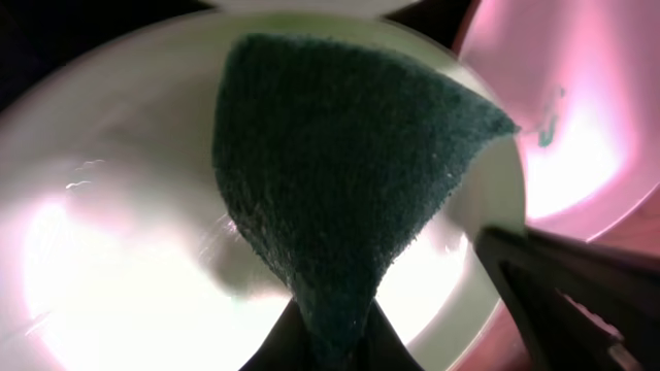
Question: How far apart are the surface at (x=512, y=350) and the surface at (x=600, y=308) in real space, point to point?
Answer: 28.7 cm

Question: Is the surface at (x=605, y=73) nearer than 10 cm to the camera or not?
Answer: Nope

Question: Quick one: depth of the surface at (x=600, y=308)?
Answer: 10.2 cm

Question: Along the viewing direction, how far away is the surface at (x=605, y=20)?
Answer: 17.0 cm

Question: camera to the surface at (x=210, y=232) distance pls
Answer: 12.2 cm

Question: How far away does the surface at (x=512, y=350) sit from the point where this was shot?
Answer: 33.7 cm

